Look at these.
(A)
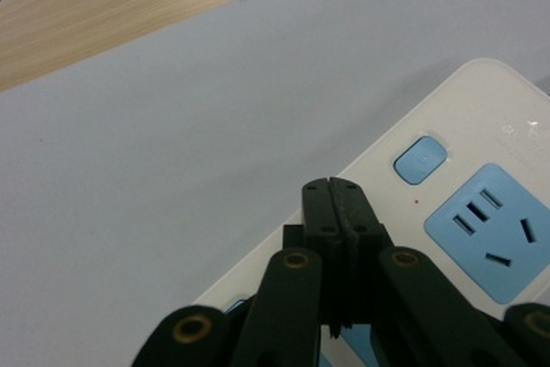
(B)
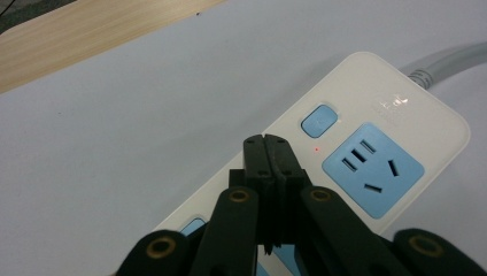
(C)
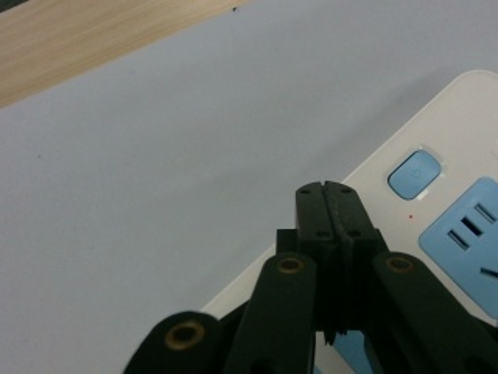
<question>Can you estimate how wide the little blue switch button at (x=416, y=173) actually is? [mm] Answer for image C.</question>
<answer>12 mm.</answer>
